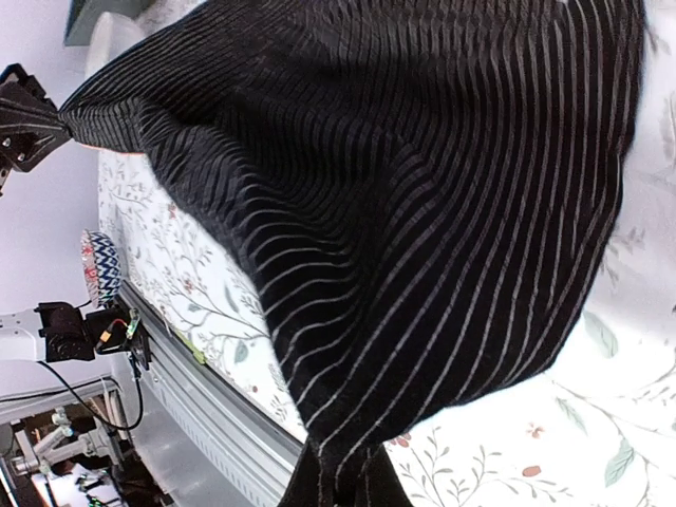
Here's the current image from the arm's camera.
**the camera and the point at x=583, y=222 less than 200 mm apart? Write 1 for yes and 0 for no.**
1

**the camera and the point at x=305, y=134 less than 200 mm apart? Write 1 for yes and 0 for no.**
1

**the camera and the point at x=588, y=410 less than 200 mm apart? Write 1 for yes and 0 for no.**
1

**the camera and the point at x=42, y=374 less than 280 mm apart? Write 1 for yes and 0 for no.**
0

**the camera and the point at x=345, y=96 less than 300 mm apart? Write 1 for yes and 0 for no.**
1

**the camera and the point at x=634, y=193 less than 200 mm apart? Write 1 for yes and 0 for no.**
1

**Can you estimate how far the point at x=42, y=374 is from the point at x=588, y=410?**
885 mm

